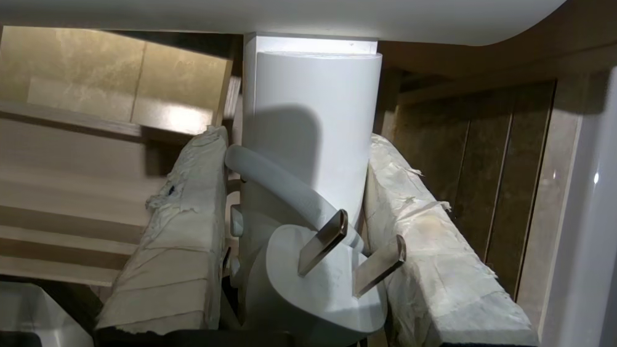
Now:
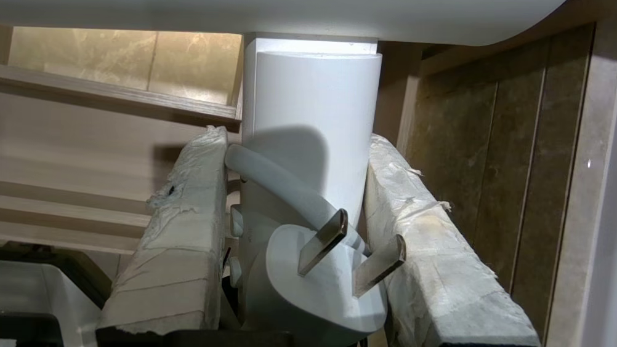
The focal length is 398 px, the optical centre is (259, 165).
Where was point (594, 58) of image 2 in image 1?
[555, 111]
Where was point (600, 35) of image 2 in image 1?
[560, 91]
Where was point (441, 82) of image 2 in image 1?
[419, 111]
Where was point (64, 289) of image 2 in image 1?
[47, 308]
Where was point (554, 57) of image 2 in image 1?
[520, 106]
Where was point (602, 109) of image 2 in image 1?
[560, 160]
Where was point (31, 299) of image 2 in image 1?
[13, 318]
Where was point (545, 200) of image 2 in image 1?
[507, 241]
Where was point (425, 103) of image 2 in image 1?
[404, 131]
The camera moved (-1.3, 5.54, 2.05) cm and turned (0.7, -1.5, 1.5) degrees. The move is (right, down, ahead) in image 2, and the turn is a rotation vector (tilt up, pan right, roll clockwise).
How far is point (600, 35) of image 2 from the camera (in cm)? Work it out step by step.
Match in image 1: (560, 91)
Lens distortion: small
Corrected for the turn = (560, 91) rotated by (-0.7, 1.5, -1.5) degrees = (574, 86)
Shift in y = 86 - 35 = 51 px
Pixels from centre = 86 - 165 = -79 px
Depth = (focal length * move down - pixels from centre * move ahead) / shift = (398 * 5.54 - (-79) * 2.05) / 51 = (2204.92 - (-161.95)) / 51 = 2366.87 / 51 = 46.4 cm
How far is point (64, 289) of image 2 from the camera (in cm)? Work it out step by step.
Match in image 1: (47, 308)
Lens distortion: small
Corrected for the turn = (47, 308) rotated by (-0.7, 1.5, -1.5) degrees = (63, 317)
Shift in y = 317 - 289 = 28 px
Pixels from centre = 317 - 165 = 152 px
Depth = (focal length * move down - pixels from centre * move ahead) / shift = (398 * 5.54 - 152 * 2.05) / 28 = (2204.92 - 311.6) / 28 = 1893.32 / 28 = 67.6 cm
